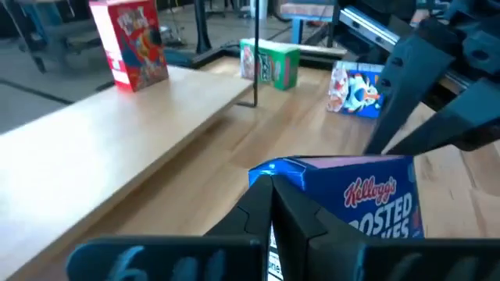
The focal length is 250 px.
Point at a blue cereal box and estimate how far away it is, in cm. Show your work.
Position in the image: (355, 97)
Edge pixels: (353, 114), (359, 63)
Size in the image = √((359 - 353)² + (114 - 63)²) = 51 px
Real size ≈ 7.7 cm
Distance from the camera = focal length · real size / size in the image = 250 · 7.7 / 51 = 37.7 cm
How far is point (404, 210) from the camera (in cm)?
13.2
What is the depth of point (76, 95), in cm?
251.2
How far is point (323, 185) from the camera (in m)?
0.10
